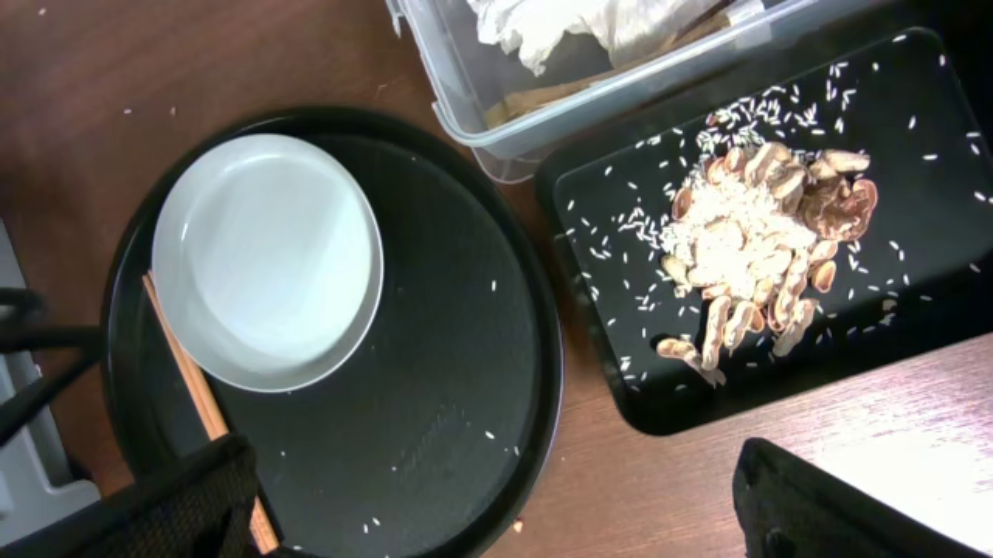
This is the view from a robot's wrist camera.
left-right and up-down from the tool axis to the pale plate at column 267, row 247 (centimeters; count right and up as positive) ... [-17.3, -6.6]
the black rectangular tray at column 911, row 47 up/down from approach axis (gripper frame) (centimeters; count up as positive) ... +7.3
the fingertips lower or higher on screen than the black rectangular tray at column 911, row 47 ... lower
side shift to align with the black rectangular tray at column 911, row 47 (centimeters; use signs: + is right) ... +25.4
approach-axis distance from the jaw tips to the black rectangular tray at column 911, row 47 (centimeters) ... 26.6
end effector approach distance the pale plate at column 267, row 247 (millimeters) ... 284
